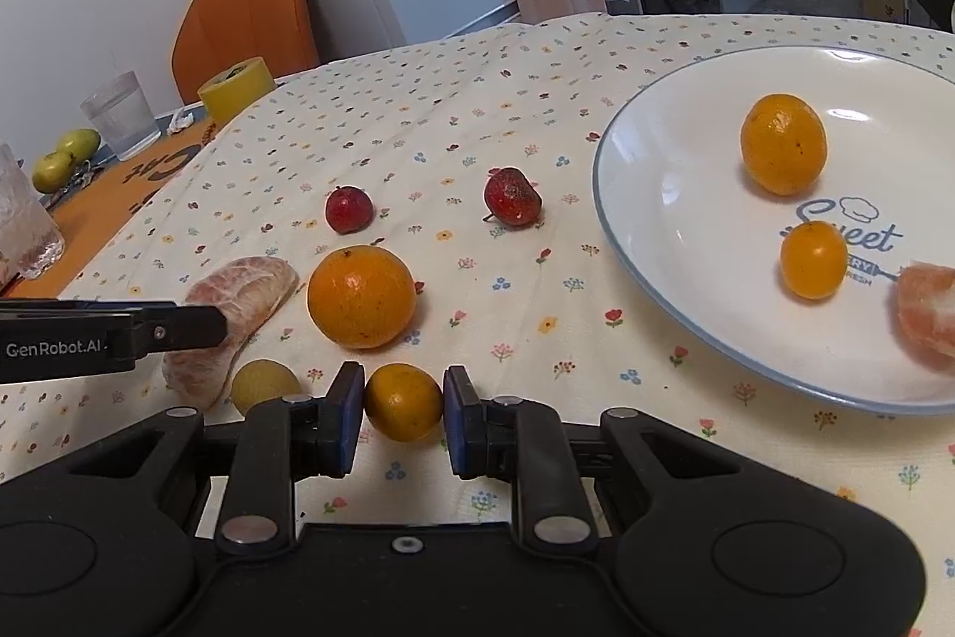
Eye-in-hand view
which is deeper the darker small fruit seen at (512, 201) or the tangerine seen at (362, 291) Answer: the darker small fruit
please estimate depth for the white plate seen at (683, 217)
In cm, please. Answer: approx. 19.0cm
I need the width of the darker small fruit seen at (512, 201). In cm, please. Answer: approx. 2.2cm
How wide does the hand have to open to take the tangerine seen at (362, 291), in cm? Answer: approx. 4.3cm
